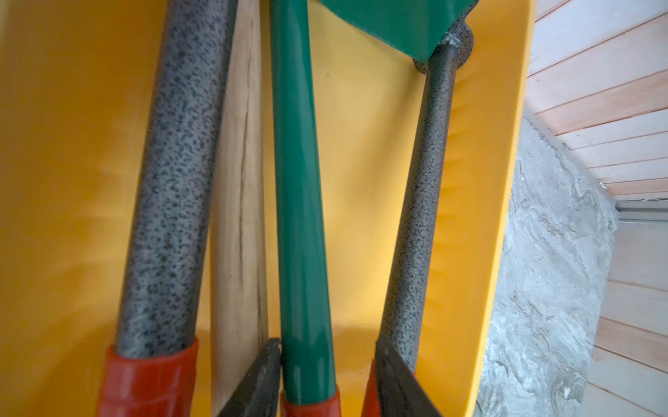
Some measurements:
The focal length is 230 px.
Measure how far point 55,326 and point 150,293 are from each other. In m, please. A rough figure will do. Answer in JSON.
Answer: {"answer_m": 0.08}
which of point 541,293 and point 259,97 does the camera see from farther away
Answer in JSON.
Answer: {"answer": "point 541,293"}
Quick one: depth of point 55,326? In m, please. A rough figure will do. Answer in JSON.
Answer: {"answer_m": 0.10}
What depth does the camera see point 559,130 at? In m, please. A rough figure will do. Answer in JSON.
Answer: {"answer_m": 0.35}
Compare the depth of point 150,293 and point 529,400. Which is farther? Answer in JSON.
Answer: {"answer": "point 529,400"}
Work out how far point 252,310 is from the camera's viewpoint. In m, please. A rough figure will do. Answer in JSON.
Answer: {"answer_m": 0.09}
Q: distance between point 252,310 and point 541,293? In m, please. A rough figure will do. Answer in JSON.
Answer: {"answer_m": 0.41}
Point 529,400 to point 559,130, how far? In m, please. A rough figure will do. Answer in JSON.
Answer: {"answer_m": 0.37}
